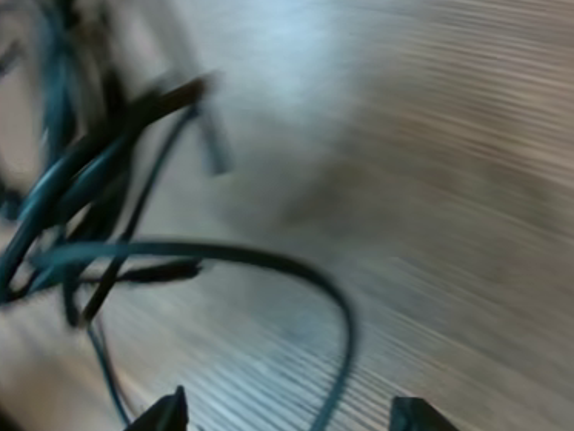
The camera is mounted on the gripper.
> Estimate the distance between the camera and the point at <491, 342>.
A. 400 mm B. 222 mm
B.
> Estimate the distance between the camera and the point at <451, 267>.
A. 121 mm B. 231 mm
B.
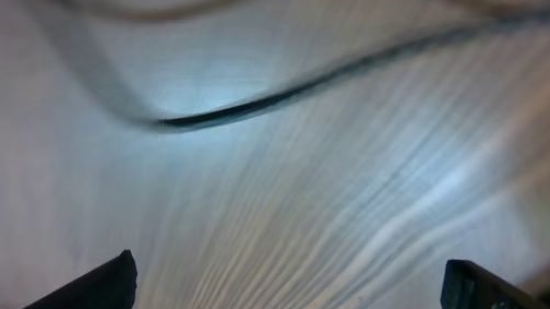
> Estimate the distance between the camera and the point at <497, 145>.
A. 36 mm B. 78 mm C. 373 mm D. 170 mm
D.
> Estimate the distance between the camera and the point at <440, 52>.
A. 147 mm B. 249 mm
A.
